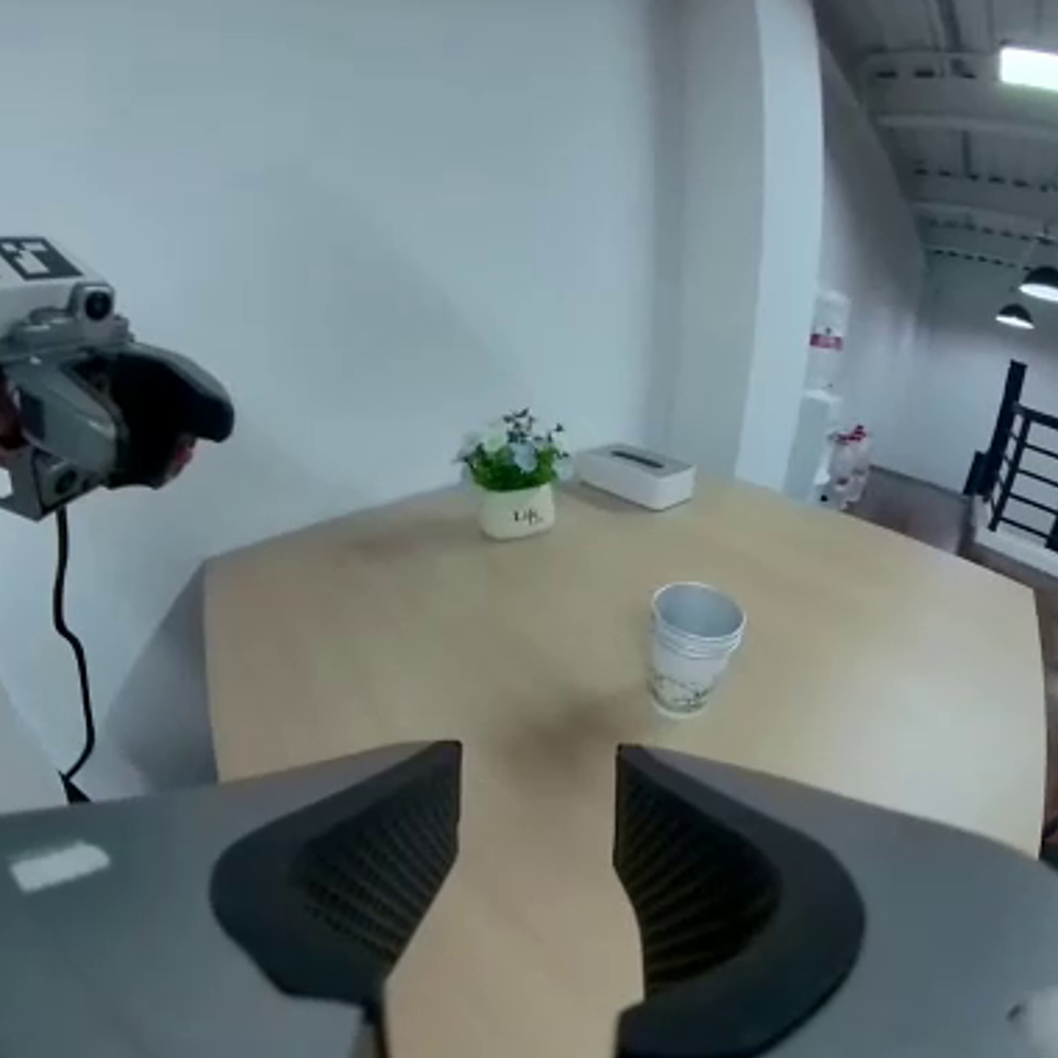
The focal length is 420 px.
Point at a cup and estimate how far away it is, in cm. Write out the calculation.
Position in the image: (697, 647)
Opposite edges: (654, 647), (737, 650)
Size in the image = √((737 − 654)² + (650 − 647)²) = 83 px
True size ≈ 6.7 cm
Depth = focal length × true size ÷ size in the image = 420 × 6.7 ÷ 83 = 33.9 cm
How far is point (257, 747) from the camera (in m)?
0.32
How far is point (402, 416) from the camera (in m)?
0.78
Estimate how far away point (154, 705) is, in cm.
64.2
